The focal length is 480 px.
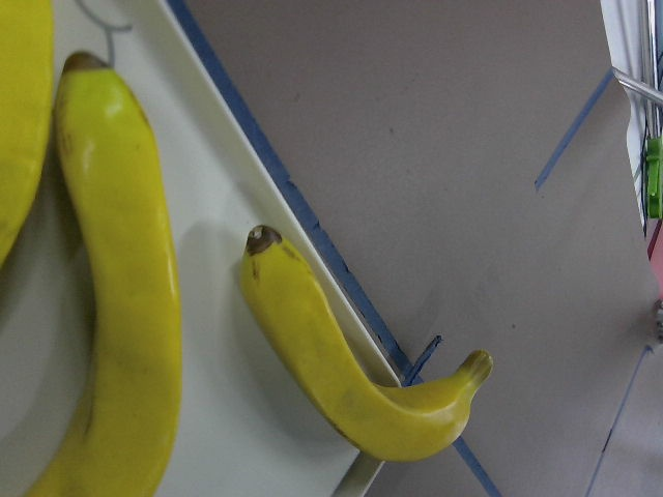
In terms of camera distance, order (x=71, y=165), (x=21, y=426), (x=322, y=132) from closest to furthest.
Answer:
(x=71, y=165) → (x=21, y=426) → (x=322, y=132)

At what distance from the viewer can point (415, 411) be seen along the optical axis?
25.6 cm

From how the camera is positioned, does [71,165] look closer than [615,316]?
Yes

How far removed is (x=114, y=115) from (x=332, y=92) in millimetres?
129

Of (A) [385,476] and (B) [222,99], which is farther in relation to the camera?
(A) [385,476]

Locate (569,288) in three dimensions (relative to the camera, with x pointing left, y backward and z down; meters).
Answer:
(-0.239, -0.486, 0.037)

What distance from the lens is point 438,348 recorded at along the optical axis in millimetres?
348

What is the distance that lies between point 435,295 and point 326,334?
0.137 metres

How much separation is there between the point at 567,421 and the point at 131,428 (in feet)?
1.615

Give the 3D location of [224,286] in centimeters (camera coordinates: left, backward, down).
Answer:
(5.1, -22.9, 1.7)

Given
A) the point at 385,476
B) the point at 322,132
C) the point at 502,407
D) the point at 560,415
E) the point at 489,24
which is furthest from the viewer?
the point at 560,415

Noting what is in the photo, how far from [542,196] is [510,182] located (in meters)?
0.057

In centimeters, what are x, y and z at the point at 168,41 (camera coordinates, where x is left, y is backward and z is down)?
(6.6, -19.3, -8.4)

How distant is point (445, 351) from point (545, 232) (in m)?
0.166

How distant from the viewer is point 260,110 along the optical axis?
0.231m

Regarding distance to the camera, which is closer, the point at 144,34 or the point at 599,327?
the point at 144,34

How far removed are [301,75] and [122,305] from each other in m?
0.146

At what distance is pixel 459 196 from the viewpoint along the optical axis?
1.136 feet

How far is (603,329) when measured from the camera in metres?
0.561

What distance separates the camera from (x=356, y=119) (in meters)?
0.273

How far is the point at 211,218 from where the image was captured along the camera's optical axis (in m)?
0.220

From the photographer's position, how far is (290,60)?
239mm

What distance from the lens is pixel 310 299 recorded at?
22.1cm
